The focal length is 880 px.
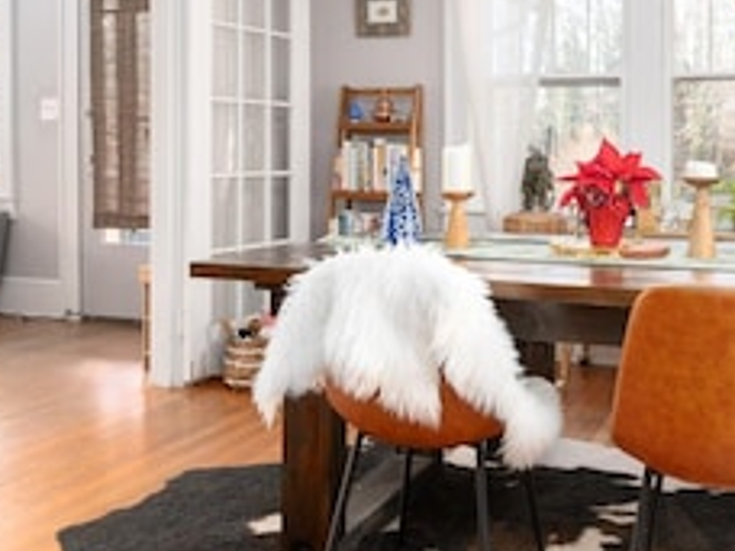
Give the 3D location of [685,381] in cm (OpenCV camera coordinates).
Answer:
(60, 20, 161)

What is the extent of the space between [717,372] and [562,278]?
49cm

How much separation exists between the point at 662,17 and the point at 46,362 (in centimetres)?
356

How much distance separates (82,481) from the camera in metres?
3.18

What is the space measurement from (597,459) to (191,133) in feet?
7.67

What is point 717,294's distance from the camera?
153 centimetres

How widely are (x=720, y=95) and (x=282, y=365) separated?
300cm

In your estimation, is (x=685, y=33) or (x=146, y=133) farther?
(x=146, y=133)

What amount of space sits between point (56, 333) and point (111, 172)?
101 centimetres

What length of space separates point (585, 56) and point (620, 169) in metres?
2.28

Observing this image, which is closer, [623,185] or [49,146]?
[623,185]

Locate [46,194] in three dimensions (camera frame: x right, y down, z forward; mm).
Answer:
(-1973, -551, 6003)

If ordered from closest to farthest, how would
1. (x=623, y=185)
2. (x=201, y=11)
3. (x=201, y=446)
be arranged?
(x=623, y=185) → (x=201, y=446) → (x=201, y=11)

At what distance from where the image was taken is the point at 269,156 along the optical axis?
188 inches

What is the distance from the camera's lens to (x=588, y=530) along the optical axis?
8.45 ft

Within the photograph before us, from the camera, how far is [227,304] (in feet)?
15.2

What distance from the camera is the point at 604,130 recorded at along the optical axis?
4.36 metres

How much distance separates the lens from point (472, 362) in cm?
181

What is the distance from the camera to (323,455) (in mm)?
2405

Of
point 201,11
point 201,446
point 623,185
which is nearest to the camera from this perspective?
point 623,185

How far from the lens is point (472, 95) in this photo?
176 inches

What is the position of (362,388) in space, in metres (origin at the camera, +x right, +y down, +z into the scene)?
(0.01, 0.22, 1.84)

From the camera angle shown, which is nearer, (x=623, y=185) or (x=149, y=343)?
(x=623, y=185)
